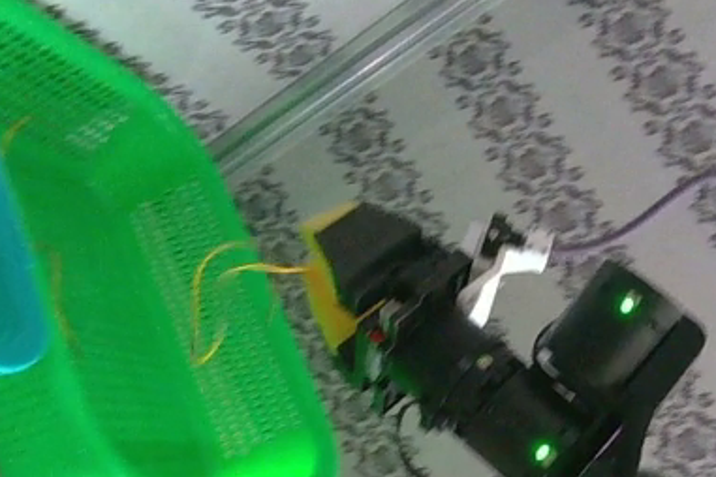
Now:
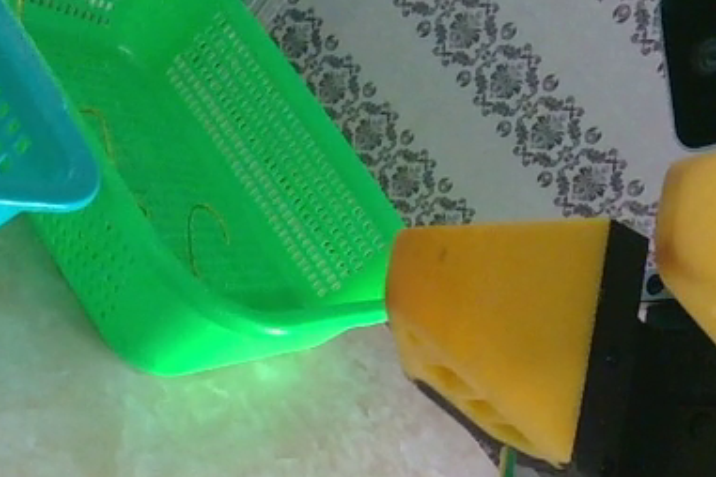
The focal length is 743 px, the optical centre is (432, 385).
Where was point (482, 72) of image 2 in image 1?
hidden
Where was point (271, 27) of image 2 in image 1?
[239, 189]
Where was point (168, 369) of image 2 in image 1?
out of view
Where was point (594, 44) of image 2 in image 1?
[525, 279]
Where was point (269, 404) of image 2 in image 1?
out of view
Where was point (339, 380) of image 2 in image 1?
out of view
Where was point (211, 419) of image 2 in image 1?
out of view
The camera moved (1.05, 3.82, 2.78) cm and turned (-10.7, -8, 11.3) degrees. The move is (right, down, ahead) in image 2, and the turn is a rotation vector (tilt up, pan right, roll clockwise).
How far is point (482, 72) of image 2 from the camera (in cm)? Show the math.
In image 1: hidden, so can't triangulate
Estimated depth ~ 66.4 cm
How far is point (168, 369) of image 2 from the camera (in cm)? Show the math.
In image 1: out of view, so can't triangulate
Estimated depth ~ 42.0 cm
